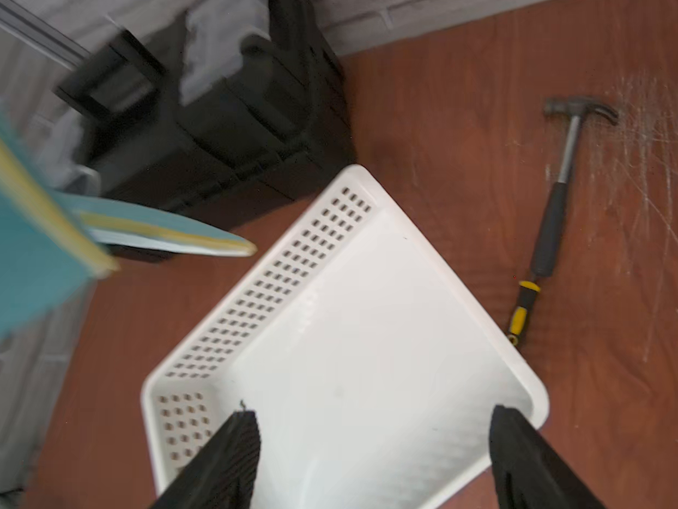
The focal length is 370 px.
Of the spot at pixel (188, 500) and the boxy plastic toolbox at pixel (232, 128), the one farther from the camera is the boxy plastic toolbox at pixel (232, 128).
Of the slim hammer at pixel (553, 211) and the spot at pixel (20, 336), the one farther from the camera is the spot at pixel (20, 336).
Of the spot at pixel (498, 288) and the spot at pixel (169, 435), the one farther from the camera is the spot at pixel (169, 435).
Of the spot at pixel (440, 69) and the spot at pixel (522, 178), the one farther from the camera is the spot at pixel (440, 69).
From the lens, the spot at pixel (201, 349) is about 444 millimeters away.
